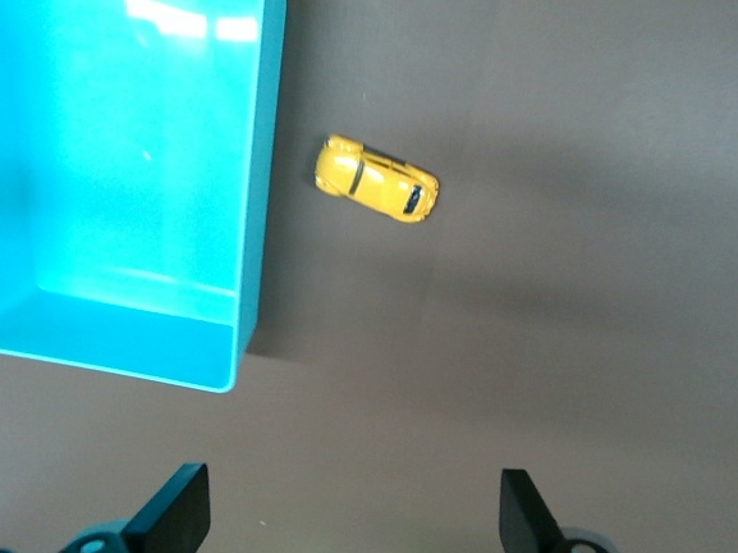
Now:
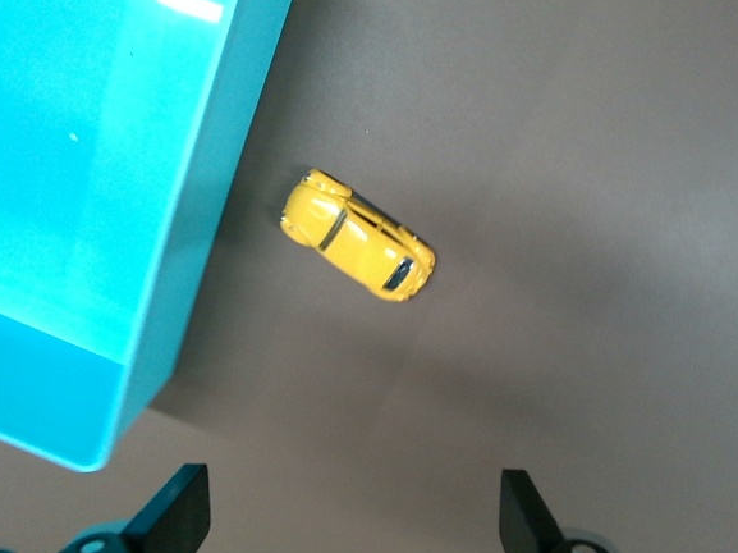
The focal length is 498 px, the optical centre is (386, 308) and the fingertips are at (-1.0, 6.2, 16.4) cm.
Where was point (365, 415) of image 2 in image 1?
[410, 321]
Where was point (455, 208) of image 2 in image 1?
[444, 138]
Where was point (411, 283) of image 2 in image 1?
[423, 205]
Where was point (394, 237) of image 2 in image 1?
[403, 172]
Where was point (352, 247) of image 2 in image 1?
[373, 187]
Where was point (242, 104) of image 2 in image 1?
[270, 99]
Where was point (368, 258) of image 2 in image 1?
[387, 193]
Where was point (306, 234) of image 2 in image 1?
[337, 186]
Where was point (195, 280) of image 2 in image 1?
[260, 245]
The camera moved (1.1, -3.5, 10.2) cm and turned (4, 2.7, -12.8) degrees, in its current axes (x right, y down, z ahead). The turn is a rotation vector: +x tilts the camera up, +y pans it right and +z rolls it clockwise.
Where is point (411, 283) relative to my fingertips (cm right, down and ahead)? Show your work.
Match in image 1: (423, 205)
Lens distortion: small
Corrected for the turn = (423, 205) rotated by (-4, -2.7, 12.8) degrees = (417, 249)
Shift in y = 249 - 283 = -34 px
Pixels from centre = 249 - 308 = -59 px
Depth = (focal length * move down - pixels from centre * move ahead) / shift = (498 * (-3.5) - (-59) * 10.2) / (-34) = (-1743 - (-601.8)) / (-34) = -1141.2 / (-34) = 33.6 cm
Right of the camera = (x - centre x) * depth / focal length = (411 - 386) * 33.6 / 498 = 1.7 cm
Down from the camera = (y - centre y) * depth / focal length = (283 - 308) * 33.6 / 498 = -1.7 cm
From the fingertips = (right, down, depth) - fingertips = (1.7, -1.7, 33.6) - (-1.0, 6.2, 16.4) = (2.7, -7.9, 17.2) cm
Between the fingers? no
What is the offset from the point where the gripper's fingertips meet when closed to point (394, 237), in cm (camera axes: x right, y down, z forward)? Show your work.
Match in image 1: (403, 172)
Lens distortion: small
Corrected for the turn = (403, 172) rotated by (-4, -2.7, 12.8) degrees = (405, 213)
Shift in y = 213 - 237 = -24 px
Pixels from centre = 213 - 308 = -95 px
Depth = (focal length * move down - pixels from centre * move ahead) / shift = (498 * (-3.5) - (-95) * 10.2) / (-24) = (-1743 - (-969)) / (-24) = -774 / (-24) = 32.2 cm
Right of the camera = (x - centre x) * depth / focal length = (394 - 386) * 32.2 / 498 = 0.5 cm
Down from the camera = (y - centre y) * depth / focal length = (237 - 308) * 32.2 / 498 = -4.6 cm
From the fingertips = (right, down, depth) - fingertips = (0.5, -4.6, 32.2) - (-1.0, 6.2, 16.4) = (1.5, -10.8, 15.8) cm
Between the fingers? no
